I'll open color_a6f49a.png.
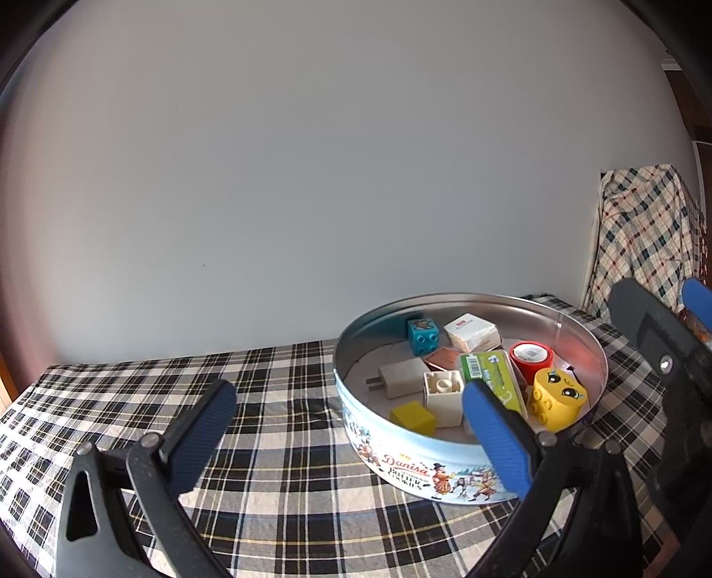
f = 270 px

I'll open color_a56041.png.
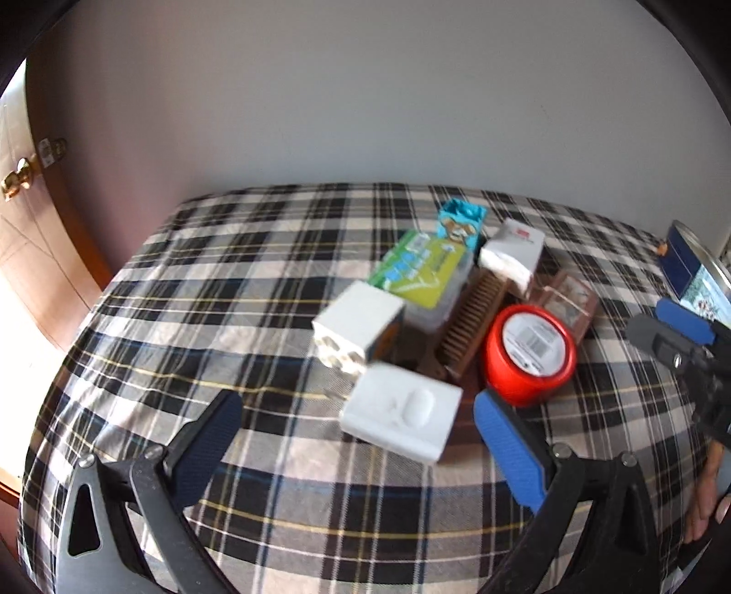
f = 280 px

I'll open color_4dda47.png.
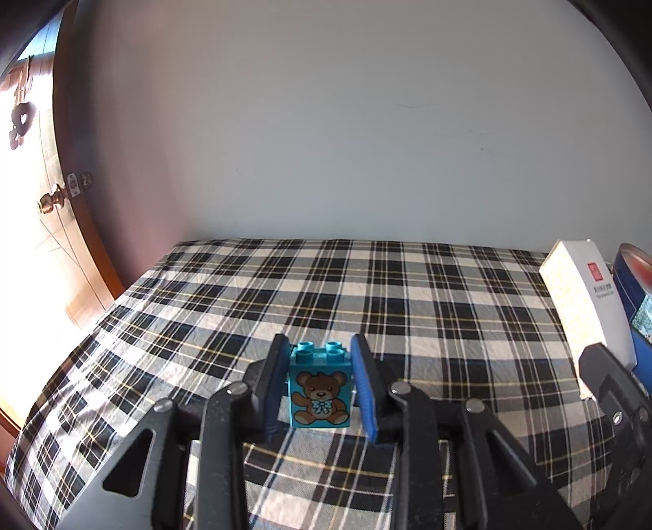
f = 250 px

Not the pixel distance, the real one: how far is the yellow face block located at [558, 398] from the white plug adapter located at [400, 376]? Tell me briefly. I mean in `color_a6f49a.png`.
approx 150 millimeters
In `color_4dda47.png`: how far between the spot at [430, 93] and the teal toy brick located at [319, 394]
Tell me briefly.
Best guess: 338 millimeters.
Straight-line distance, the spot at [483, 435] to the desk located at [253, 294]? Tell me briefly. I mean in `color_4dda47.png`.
I get 254 millimeters.
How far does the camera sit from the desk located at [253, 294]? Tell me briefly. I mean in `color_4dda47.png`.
It's roughly 271 millimeters from the lens.
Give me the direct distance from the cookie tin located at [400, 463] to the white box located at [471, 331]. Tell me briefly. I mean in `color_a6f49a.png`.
The distance is about 173 millimeters.
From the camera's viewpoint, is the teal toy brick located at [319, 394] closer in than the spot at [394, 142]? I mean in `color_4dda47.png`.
yes
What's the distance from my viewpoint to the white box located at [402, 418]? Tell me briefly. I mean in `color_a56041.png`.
Roughly 111 millimeters from the viewpoint.
